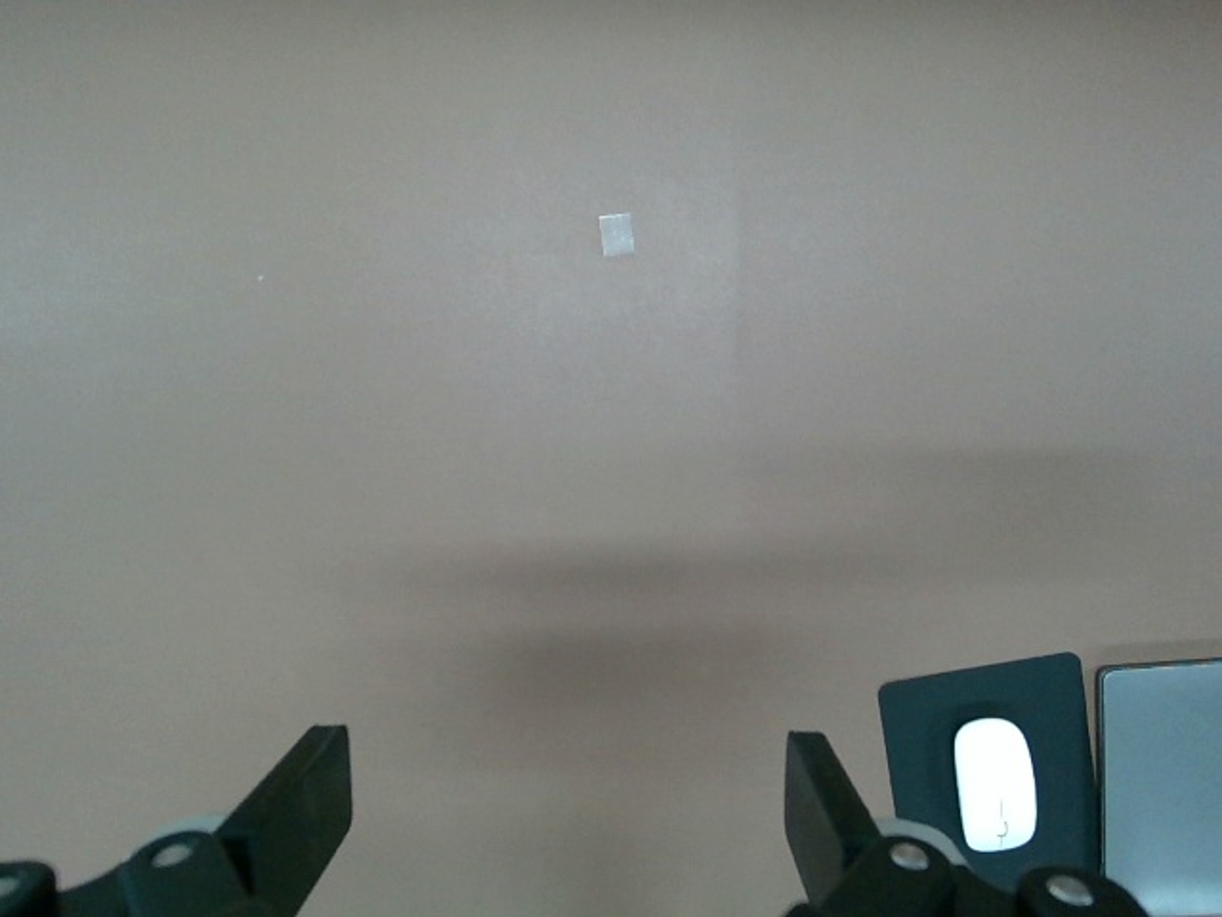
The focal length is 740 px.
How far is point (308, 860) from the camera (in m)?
0.131
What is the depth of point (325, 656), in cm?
60.4
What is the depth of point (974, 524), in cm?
57.4
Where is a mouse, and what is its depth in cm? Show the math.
Position in the image: (993, 780)
Opposite edges: (988, 719), (1004, 848)
Size in the image = √((1004 − 988)² + (848 − 719)²) = 130 px
Actual size ≈ 10.2 cm
Depth = focal length × actual size ÷ size in the image = 740 × 10.2 ÷ 130 = 58.1 cm
